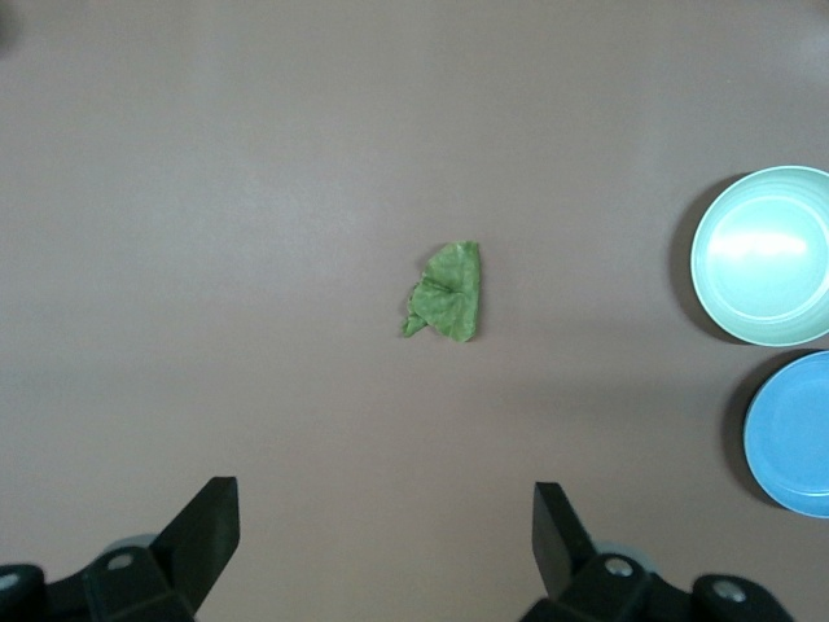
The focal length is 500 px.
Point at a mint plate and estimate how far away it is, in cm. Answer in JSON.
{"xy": [763, 255], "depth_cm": 56.6}
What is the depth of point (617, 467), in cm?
60.3
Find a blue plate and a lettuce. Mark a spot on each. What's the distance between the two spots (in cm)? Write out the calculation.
Blue plate: pixel (790, 434), depth ~ 58.5 cm
Lettuce: pixel (446, 294), depth ~ 57.3 cm
Difference across the image ~ 43.8 cm
Depth difference = 58.5 - 57.3 = 1.2 cm
Total distance = sqrt(difference across the image**2 + depth difference**2) = sqrt(43.8**2 + 1.2**2) = 43.8 cm
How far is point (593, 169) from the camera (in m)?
0.57
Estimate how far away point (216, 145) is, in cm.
59.1
